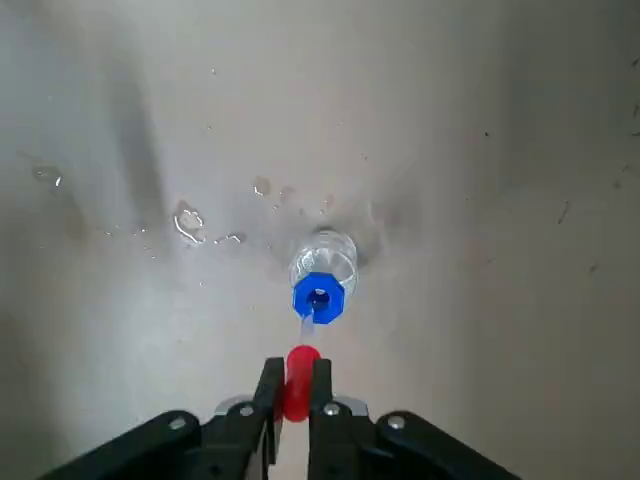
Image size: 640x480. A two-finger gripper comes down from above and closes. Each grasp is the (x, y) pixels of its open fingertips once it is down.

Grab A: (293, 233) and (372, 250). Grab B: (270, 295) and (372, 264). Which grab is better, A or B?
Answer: B

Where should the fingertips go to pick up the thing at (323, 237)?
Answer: [[285, 268], [362, 287]]

